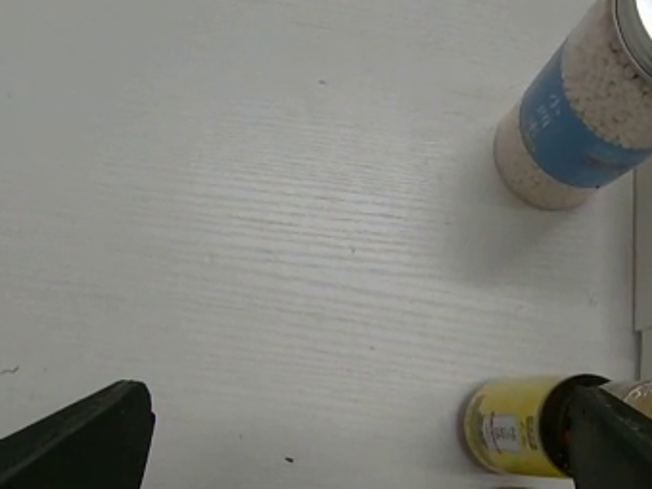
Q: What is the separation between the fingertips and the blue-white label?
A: The Euclidean distance from the gripper fingertips to the blue-white label is 202 millimetres.
